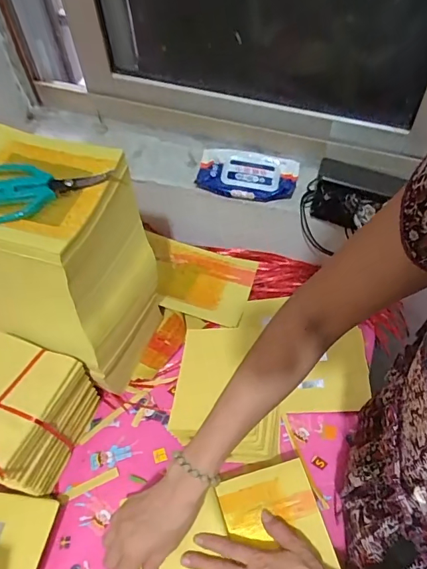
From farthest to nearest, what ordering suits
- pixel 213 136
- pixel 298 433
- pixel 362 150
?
pixel 213 136 → pixel 362 150 → pixel 298 433

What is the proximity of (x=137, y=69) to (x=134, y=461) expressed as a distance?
0.651 meters

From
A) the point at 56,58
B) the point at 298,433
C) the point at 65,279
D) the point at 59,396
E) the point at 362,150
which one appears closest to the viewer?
the point at 65,279

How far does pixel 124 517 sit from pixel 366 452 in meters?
0.279

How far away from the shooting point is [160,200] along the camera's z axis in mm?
828

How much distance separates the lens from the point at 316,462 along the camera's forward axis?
59.0 cm

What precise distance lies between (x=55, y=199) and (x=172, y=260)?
0.320m

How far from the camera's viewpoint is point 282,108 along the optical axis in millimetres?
728

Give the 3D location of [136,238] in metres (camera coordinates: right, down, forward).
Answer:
(-0.098, -0.054, 0.597)

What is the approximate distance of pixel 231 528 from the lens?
19.05 inches

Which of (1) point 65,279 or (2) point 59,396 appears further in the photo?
(2) point 59,396

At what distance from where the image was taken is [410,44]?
3.318 feet

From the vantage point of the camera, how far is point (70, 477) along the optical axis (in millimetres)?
609

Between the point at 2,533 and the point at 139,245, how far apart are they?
414 mm

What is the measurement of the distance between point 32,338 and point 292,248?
1.485 feet

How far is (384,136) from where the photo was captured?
0.696 metres

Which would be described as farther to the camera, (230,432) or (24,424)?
(24,424)

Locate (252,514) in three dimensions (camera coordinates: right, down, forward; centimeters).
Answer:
(4.7, 29.0, 48.9)

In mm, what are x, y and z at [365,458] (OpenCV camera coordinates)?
(178, 204, 454)

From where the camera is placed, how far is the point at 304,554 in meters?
0.414

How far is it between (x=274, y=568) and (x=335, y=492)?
184mm

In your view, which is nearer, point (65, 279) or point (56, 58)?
point (65, 279)

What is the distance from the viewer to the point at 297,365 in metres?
0.421
